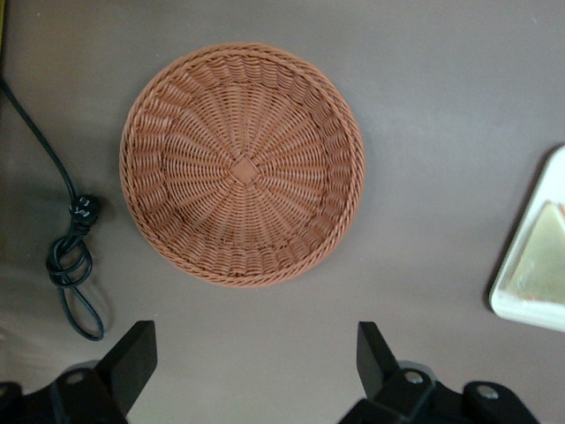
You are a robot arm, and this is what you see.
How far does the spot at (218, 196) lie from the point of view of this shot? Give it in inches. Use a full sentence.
The spot at (218, 196) has a depth from the camera of 18.2in.
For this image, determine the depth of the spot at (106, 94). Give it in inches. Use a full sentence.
The spot at (106, 94) lies at roughly 17.3in from the camera.
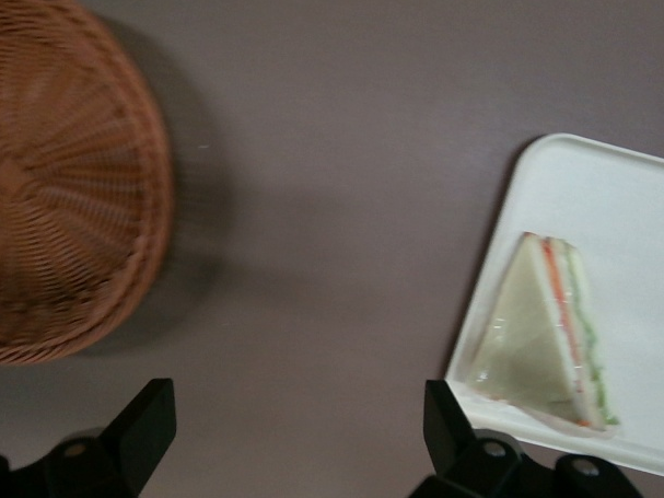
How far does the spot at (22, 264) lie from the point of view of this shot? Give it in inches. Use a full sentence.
The spot at (22, 264) has a depth from the camera of 14.3in.
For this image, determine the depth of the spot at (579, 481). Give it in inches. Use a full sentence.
The spot at (579, 481) lies at roughly 3.6in from the camera.
